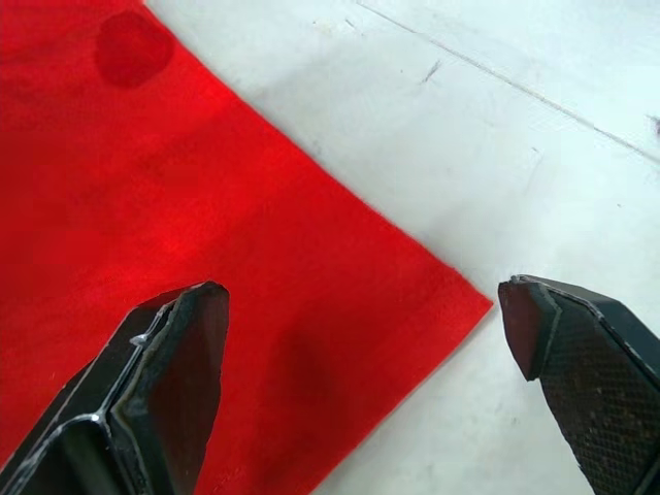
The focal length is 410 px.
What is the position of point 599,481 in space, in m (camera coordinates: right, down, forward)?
(0.046, 0.040, 0.068)

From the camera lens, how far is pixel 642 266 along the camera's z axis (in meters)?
0.138

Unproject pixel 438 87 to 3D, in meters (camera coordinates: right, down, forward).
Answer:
(0.050, -0.073, 0.185)

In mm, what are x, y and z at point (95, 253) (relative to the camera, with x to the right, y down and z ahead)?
(-80, 3, 136)

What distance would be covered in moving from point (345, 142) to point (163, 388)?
4.98 inches

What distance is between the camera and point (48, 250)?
0.135m

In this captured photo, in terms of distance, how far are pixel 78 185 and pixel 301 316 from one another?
0.101m

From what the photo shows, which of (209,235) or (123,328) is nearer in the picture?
(123,328)

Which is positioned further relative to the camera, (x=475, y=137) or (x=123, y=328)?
(x=475, y=137)

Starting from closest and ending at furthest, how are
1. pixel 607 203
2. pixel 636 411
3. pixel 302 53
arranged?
pixel 636 411 < pixel 607 203 < pixel 302 53

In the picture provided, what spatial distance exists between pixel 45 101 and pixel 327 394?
172mm

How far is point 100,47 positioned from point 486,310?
20.6 cm

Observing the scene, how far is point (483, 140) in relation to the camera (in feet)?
0.553

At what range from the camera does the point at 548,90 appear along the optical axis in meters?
0.186

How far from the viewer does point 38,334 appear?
0.397 ft

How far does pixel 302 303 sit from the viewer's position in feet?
0.413

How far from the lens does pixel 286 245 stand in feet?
0.453

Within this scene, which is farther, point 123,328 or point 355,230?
point 355,230

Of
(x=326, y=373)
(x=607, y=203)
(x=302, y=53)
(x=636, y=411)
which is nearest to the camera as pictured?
(x=636, y=411)

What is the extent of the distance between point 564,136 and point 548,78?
3.8cm

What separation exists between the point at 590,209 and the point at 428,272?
0.238 feet

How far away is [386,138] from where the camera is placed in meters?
0.167

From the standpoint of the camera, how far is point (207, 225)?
0.143 metres
